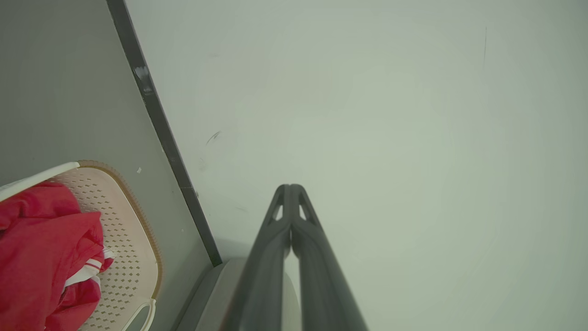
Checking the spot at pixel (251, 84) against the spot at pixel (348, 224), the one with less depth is the spot at pixel (251, 84).
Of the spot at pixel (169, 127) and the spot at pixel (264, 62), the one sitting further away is the spot at pixel (169, 127).
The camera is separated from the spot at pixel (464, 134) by 52.9cm.
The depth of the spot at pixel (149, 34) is 52.7cm.
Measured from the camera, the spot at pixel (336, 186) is 64.0cm away.
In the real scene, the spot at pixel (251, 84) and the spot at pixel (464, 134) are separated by 52.9cm, point to point.
